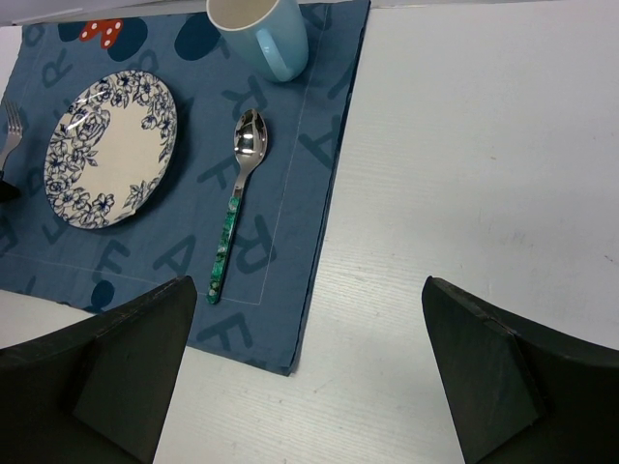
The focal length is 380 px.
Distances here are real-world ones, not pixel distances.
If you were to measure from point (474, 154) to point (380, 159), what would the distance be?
0.086 m

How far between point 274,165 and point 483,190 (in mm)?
209

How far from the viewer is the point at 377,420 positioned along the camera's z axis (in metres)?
0.322

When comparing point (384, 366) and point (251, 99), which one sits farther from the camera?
point (251, 99)

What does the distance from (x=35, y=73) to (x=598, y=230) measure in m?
0.769

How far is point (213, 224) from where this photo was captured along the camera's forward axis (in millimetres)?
421

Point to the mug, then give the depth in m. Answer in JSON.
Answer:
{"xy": [259, 34], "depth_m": 0.342}

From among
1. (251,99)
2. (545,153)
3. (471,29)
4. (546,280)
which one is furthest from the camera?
(251,99)

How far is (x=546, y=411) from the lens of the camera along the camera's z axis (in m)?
0.070

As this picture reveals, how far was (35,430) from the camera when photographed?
0.065 meters

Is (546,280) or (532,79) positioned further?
(532,79)

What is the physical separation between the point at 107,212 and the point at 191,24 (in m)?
0.273

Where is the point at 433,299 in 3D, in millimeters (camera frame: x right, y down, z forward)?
(45, 24, 133)

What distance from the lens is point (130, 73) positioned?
496 millimetres

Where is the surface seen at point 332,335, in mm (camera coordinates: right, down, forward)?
(24, 97, 351)

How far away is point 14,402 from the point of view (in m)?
0.060

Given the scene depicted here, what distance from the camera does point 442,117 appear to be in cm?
36.7

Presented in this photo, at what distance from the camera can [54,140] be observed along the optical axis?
0.514 m
